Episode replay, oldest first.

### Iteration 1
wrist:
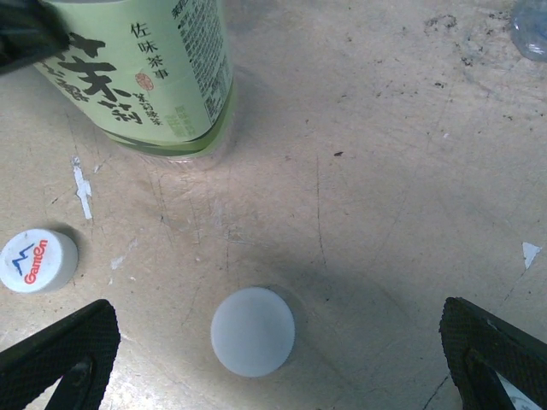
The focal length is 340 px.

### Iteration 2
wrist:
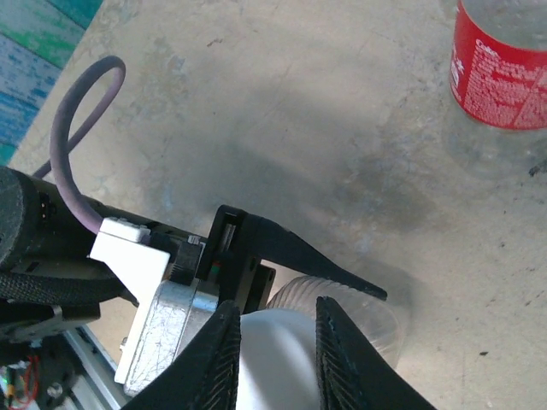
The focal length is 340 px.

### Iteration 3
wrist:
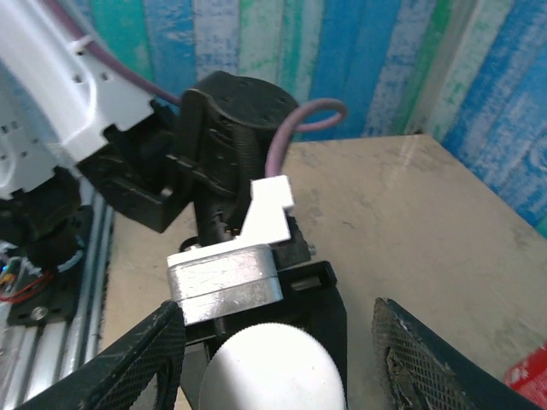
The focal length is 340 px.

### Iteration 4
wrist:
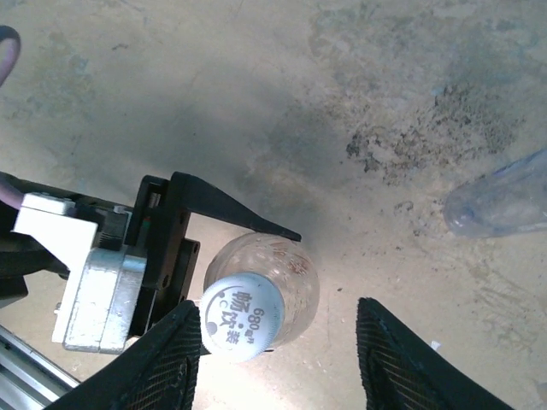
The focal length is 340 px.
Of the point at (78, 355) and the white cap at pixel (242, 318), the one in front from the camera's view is the white cap at pixel (242, 318).
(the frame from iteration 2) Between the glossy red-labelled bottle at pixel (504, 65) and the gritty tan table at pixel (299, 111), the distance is 22.6 centimetres.
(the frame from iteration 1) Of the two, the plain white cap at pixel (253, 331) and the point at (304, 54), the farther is the point at (304, 54).
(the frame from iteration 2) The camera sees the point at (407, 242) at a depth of 27.4 centimetres.
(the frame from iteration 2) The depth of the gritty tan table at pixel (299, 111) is 33.9 centimetres.
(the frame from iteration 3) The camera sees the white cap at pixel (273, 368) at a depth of 9.0 centimetres.
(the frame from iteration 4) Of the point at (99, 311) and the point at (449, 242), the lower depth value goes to the point at (99, 311).
